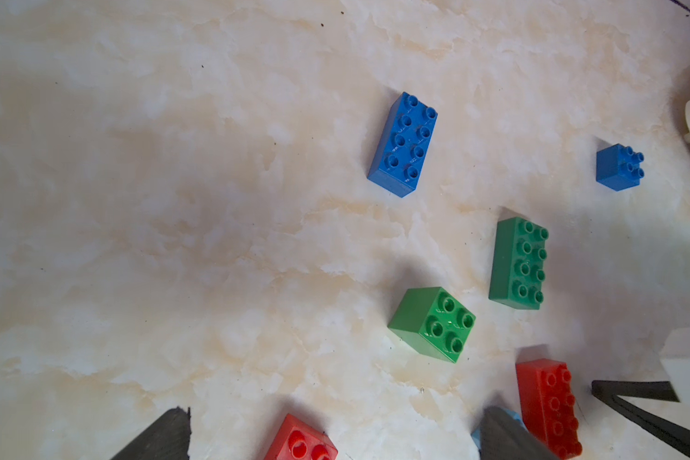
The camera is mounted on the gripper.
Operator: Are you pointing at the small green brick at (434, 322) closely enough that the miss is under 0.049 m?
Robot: No.
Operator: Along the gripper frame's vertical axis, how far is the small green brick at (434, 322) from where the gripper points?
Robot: Down by 0.027 m.
